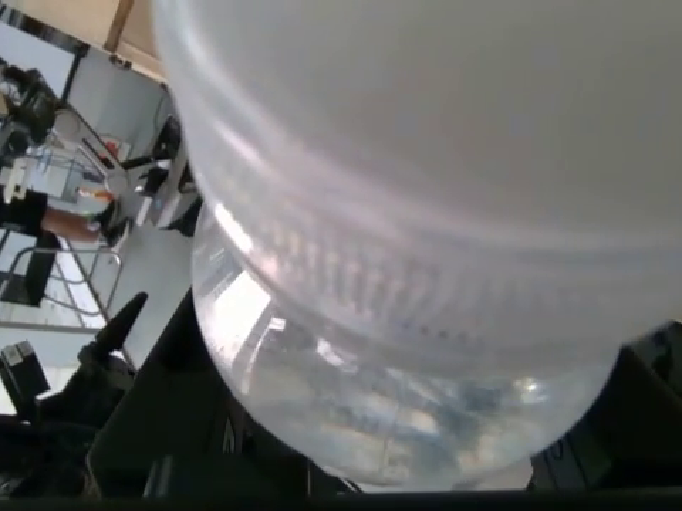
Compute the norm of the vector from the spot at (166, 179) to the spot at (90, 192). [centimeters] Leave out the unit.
112.0
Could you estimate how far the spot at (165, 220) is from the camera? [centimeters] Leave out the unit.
221.1
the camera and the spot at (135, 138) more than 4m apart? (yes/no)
no
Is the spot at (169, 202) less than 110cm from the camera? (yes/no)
no
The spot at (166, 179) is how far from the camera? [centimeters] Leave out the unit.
224.2
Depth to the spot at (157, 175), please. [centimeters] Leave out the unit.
225.5
